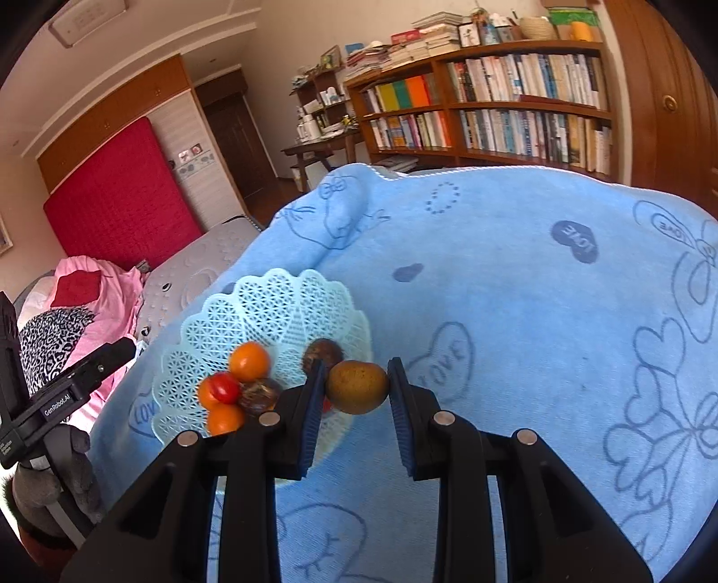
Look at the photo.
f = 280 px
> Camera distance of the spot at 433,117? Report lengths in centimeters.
I'd estimate 125 cm.
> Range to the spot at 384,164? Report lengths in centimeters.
It's 178 cm away.
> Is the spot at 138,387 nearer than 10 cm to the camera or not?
no
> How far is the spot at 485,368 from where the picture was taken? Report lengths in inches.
It's 8 in away.
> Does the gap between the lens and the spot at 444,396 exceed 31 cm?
no
